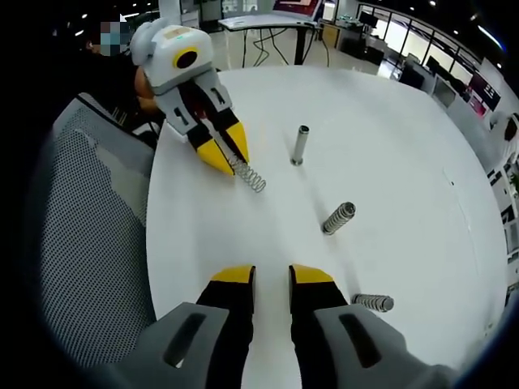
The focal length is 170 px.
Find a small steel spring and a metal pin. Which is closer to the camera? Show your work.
Small steel spring: pixel (244, 170), depth: about 18.7 cm
Metal pin: pixel (296, 160), depth: about 21.8 cm
Comparison: 18.7 < 21.8
Answer: small steel spring
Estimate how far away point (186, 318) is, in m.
0.051
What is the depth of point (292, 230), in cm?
17.8
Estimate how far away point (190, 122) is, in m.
0.161
